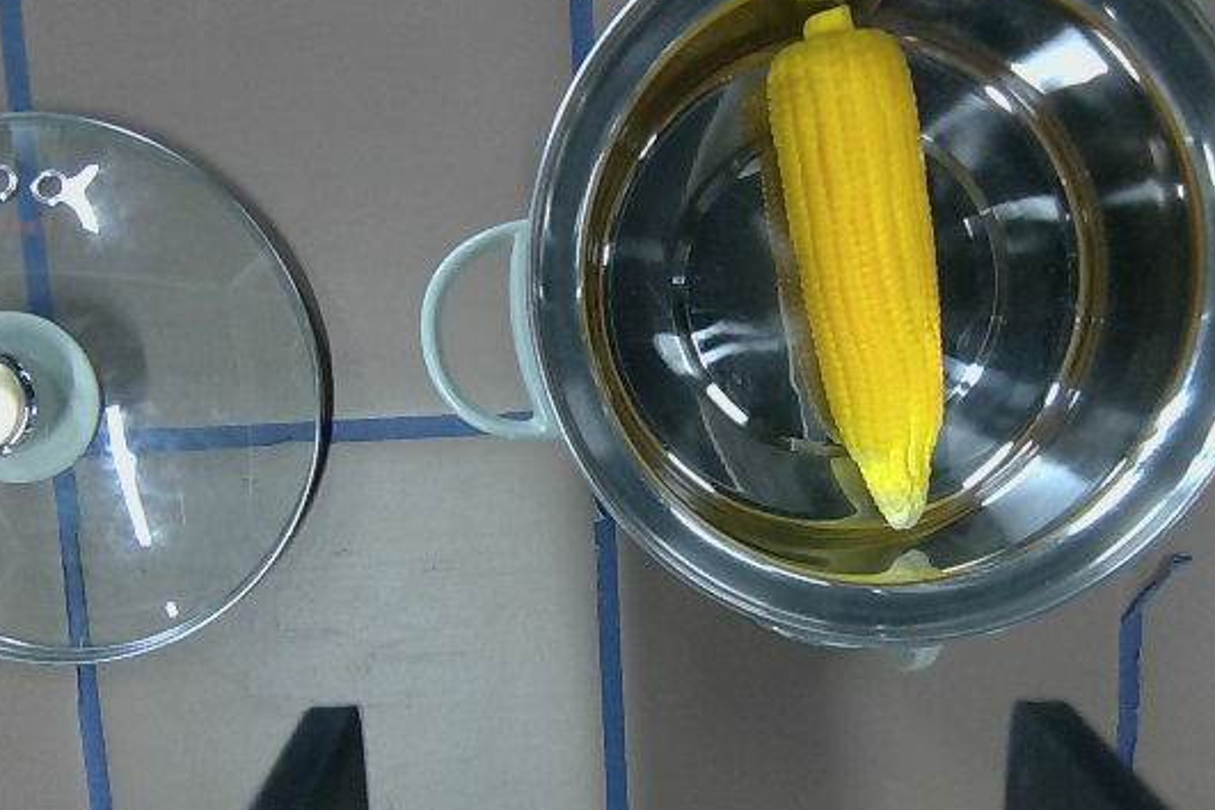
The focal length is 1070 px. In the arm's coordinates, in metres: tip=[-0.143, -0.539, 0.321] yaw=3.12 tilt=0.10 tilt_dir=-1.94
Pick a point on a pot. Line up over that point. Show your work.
Pot: at (1104, 186)
Spot straight below the gripper: (635, 529)
Error right in the picture: about 0.171 m
Error up in the picture: about 0.114 m
Picture right, in the arm's axes = (cos(yaw), sin(yaw)) = (cos(3.12), sin(3.12)) = (-1.000, 0.022)
Picture up, in the arm's axes = (-sin(yaw), cos(yaw)) = (-0.022, -1.000)
Move = error right * picture right + error up * picture up = 0.171 * (-1.000, 0.022) + 0.114 * (-0.022, -1.000) = (-0.174, -0.110) m
Goal = tip + move = (-0.143, -0.539) + (-0.174, -0.110) = (-0.317, -0.649) m
Length of the move = sqrt((-0.174)^2 + (-0.110)^2) = 0.206 m
Lined up to begin with (within 0.02 m)? 0.206 >= 0.02, so no
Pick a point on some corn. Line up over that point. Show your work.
Corn: at (840, 90)
Spot straight below the gripper: (635, 529)
Error right in the picture: about 0.073 m
Error up in the picture: about 0.145 m
Picture right, in the arm's axes = (cos(yaw), sin(yaw)) = (cos(3.12), sin(3.12)) = (-1.000, 0.022)
Picture up, in the arm's axes = (-sin(yaw), cos(yaw)) = (-0.022, -1.000)
Move = error right * picture right + error up * picture up = 0.073 * (-1.000, 0.022) + 0.145 * (-0.022, -1.000) = (-0.076, -0.143) m
Goal = tip + move = (-0.143, -0.539) + (-0.076, -0.143) = (-0.219, -0.682) m
Length of the move = sqrt((-0.076)^2 + (-0.143)^2) = 0.162 m
Lined up to begin with (within 0.02 m)? 0.162 >= 0.02, so no
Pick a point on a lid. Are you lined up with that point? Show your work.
Lid: at (92, 362)
Spot straight below the gripper: (635, 529)
Error right in the picture: about -0.230 m
Error up in the picture: about 0.056 m
Picture right, in the arm's axes = (cos(yaw), sin(yaw)) = (cos(3.12), sin(3.12)) = (-1.000, 0.022)
Picture up, in the arm's axes = (-sin(yaw), cos(yaw)) = (-0.022, -1.000)
Move = error right * picture right + error up * picture up = -0.230 * (-1.000, 0.022) + 0.056 * (-0.022, -1.000) = (0.229, -0.061) m
Goal = tip + move = (-0.143, -0.539) + (0.229, -0.061) = (0.086, -0.600) m
Length of the move = sqrt(0.229^2 + (-0.061)^2) = 0.237 m
Lined up (within 0.02 m)? 0.237 >= 0.02, so no
